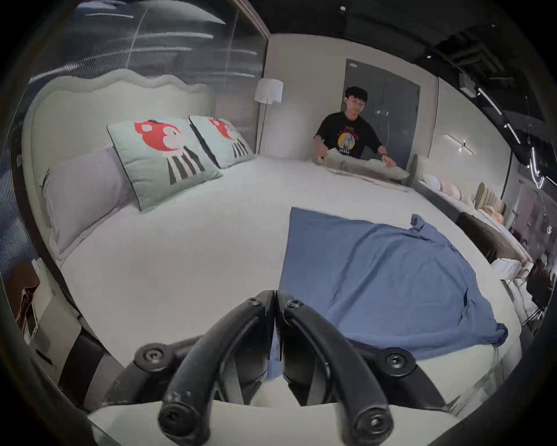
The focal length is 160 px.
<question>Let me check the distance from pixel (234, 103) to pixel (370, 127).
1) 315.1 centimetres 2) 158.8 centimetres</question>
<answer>2</answer>
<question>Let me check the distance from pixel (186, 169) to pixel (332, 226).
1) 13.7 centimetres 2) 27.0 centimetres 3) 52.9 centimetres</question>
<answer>3</answer>
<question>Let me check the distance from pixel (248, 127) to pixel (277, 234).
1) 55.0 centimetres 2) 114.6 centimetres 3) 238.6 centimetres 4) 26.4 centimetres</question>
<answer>3</answer>
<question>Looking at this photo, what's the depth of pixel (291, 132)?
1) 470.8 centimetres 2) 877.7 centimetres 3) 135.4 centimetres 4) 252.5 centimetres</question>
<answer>4</answer>
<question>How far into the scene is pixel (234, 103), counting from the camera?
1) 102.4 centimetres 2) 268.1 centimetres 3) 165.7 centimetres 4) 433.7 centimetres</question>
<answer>3</answer>
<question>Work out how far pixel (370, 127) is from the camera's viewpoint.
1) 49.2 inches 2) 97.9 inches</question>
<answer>1</answer>
